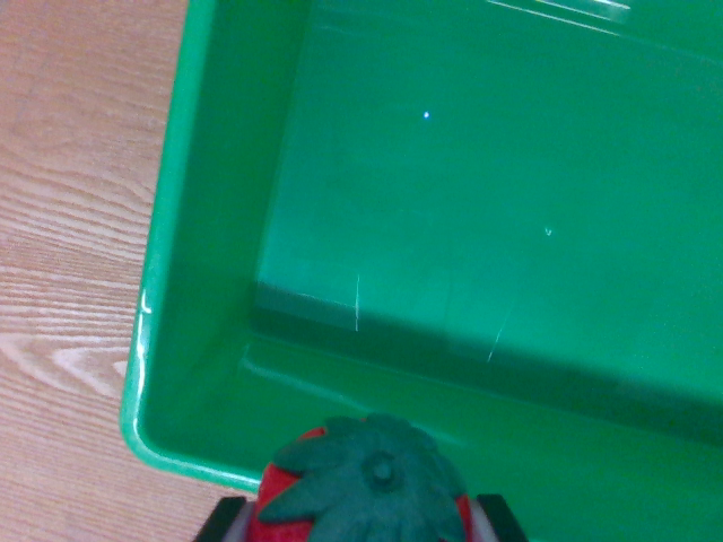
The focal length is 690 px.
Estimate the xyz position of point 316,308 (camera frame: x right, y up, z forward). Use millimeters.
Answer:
(-21, -14, 296)

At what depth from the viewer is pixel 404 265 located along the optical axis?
0.290 meters

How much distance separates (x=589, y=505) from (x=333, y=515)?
0.544ft

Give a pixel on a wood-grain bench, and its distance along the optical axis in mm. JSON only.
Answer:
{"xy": [68, 169], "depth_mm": 283}

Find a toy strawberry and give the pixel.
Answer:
(363, 487)

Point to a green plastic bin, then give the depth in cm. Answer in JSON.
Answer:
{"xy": [170, 294], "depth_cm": 20.8}

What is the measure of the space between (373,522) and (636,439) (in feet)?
0.713

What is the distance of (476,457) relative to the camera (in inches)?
10.30

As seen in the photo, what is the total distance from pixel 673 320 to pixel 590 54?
0.115 metres

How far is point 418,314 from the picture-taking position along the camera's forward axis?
0.295 meters

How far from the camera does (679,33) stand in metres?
0.262

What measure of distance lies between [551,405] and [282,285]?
5.07 inches

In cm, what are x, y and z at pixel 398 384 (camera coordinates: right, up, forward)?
(1.4, -4.6, 29.5)

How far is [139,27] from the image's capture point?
0.878 feet

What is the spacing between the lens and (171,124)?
19.0 centimetres

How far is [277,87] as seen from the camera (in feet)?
0.831

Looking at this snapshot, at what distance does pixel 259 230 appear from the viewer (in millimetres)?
283
